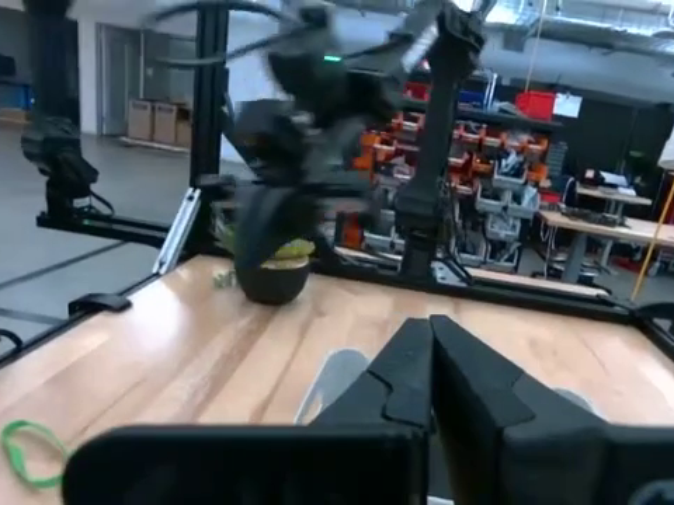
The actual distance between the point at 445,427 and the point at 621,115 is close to 420.3 cm.
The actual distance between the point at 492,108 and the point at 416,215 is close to 170.6 cm.
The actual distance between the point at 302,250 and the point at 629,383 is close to 43.5 cm.
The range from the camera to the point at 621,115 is 343.2 cm.
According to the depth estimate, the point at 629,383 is 50.1 cm from the camera.
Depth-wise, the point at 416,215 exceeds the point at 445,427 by 59.7 cm.
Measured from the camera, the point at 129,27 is 479.3 cm away.
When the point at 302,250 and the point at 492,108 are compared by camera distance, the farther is the point at 492,108.
